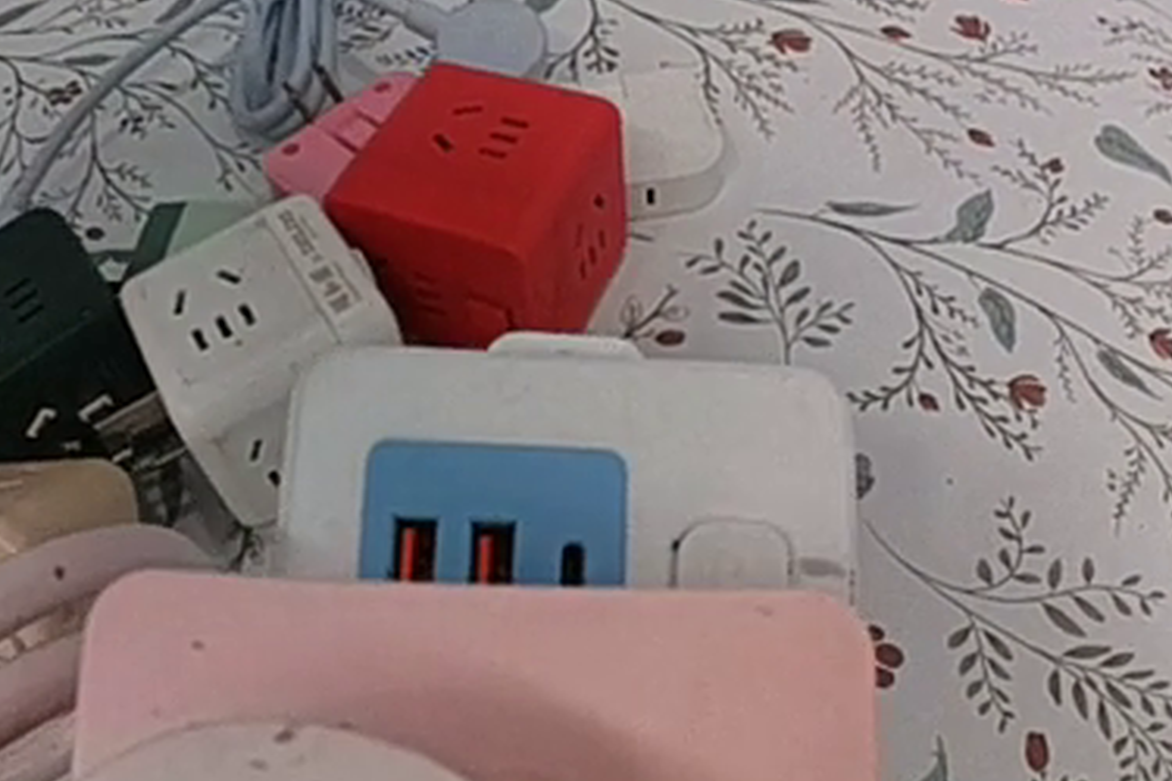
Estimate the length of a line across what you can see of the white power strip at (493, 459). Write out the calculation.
True span ≈ 7.5 cm
Endpoints: (288, 451), (850, 473)
Span in the image = √((850 - 288)² + (473 - 451)²) = 562 px
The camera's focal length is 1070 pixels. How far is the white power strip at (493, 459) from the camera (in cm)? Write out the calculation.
Depth = focal length · true span / span in the image = 1070 · 7.5 / 562 = 14.3 cm
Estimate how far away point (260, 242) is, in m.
0.264
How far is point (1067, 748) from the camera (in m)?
0.210
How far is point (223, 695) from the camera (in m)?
0.070
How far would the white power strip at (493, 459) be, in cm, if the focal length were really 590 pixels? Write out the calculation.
Depth = focal length · true span / span in the image = 590 · 7.5 / 562 = 7.9 cm
